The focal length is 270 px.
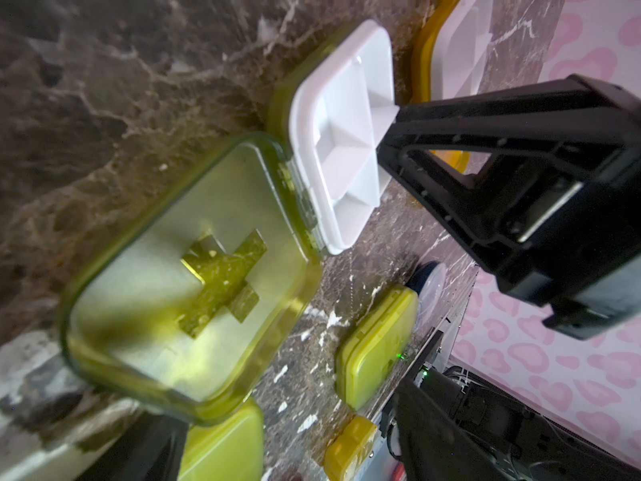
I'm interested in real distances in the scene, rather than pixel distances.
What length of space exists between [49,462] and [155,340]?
43 millimetres

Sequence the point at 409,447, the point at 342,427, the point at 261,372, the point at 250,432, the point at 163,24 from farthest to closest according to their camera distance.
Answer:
the point at 342,427 → the point at 261,372 → the point at 250,432 → the point at 409,447 → the point at 163,24

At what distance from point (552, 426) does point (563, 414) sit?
43.3cm

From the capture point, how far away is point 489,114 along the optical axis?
130mm

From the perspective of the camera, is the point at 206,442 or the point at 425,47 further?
the point at 425,47

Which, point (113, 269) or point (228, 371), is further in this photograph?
point (228, 371)

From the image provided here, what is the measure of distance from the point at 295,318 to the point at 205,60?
11.7 cm

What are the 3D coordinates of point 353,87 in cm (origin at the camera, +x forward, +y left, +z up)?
(9.7, -1.1, 5.0)

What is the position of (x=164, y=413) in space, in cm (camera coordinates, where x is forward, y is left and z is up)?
(7.2, 4.5, -4.6)

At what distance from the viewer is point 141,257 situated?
0.07 m

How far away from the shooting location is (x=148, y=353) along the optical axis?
87mm

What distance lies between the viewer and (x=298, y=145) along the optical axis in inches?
3.33

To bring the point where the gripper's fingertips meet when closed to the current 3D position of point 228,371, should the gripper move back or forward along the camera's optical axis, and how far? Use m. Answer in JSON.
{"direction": "forward", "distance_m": 0.026}

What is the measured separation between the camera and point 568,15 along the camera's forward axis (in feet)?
1.50

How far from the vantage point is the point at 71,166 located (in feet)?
0.19

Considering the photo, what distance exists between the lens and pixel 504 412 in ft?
1.27

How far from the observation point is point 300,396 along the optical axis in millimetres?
186

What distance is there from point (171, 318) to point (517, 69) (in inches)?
16.78

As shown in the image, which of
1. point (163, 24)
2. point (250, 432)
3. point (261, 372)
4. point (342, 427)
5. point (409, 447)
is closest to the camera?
point (163, 24)

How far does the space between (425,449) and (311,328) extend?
0.09 m

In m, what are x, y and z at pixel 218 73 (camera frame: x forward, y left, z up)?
(0.077, 0.031, 0.046)

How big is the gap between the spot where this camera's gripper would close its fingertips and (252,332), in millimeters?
39

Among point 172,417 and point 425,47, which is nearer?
point 172,417

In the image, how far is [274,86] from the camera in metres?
0.09

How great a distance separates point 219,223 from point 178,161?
2.4 cm

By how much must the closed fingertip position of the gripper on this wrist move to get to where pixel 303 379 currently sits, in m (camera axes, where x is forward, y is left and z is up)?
(0.086, 0.002, -0.037)

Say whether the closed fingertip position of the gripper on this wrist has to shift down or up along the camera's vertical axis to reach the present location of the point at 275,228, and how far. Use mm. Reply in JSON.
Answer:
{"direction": "up", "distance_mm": 55}
